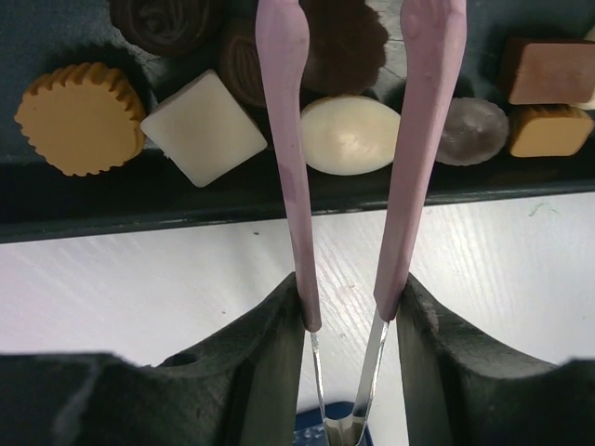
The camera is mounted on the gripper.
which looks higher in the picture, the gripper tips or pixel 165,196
Pixel 165,196
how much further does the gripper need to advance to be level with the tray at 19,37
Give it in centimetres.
Approx. 2.7 cm
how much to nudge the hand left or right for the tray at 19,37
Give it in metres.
0.088 m left
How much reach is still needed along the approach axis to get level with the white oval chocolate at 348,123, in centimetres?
Approx. 2.6 cm
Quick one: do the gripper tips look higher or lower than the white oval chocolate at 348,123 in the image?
Lower
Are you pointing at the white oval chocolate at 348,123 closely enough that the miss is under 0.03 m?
No
